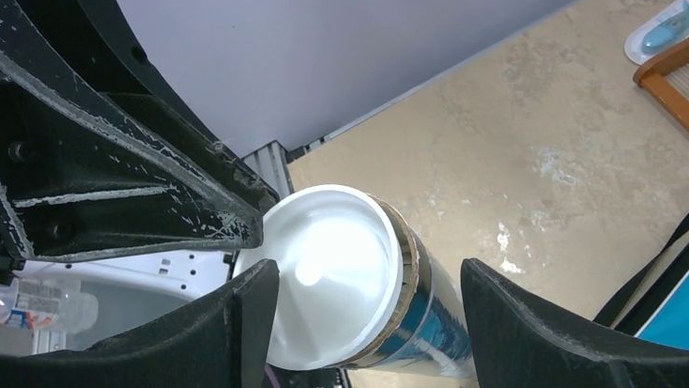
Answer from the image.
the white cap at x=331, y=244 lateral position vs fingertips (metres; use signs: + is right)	-0.014
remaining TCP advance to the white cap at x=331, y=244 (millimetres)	8
